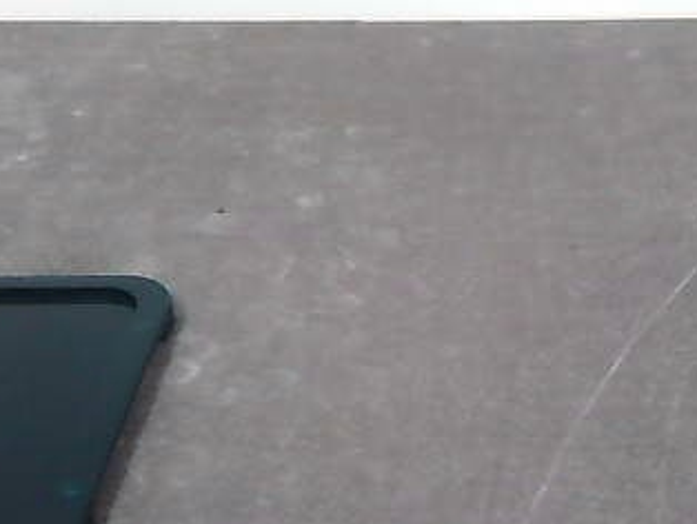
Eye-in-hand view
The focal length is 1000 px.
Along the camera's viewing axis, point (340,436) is 318 mm out.
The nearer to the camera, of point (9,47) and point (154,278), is point (154,278).
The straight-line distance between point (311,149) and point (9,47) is 261 mm.
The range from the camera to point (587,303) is 382 mm.
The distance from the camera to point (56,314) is 384 mm.
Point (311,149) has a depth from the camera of 516 mm.
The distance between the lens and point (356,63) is 630 mm.
